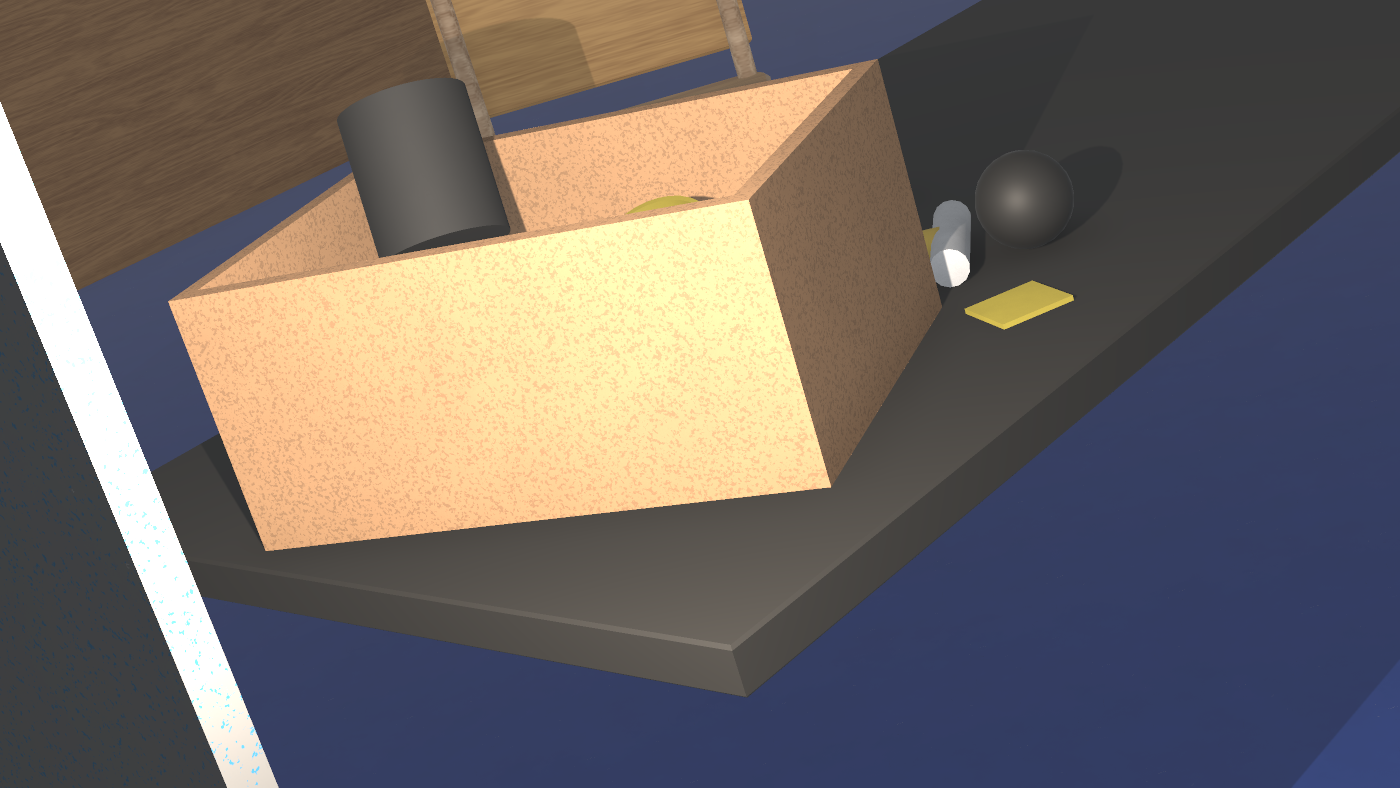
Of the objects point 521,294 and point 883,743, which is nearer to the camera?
point 521,294

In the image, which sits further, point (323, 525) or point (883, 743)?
point (883, 743)

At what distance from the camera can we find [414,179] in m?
1.337

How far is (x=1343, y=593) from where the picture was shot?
2170 millimetres

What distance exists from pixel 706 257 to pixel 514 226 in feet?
1.147

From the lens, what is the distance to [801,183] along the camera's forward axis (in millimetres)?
1200

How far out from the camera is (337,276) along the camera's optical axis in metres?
1.235

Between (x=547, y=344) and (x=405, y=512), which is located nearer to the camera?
(x=547, y=344)

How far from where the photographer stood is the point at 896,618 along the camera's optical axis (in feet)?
7.854

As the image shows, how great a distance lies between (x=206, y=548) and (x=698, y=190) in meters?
0.393

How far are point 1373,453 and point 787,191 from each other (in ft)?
4.783

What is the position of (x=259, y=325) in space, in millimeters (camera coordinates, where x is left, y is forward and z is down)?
(260, 1269, -40)

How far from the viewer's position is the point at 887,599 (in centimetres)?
244.3

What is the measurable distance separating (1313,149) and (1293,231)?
0.101 meters

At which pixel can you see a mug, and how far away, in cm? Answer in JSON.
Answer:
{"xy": [422, 167], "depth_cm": 133.8}

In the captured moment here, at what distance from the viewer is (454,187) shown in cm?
134.0

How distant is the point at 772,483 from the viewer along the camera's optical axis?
1.196m

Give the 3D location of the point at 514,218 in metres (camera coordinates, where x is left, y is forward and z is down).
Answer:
(0.127, 1.469, -0.120)
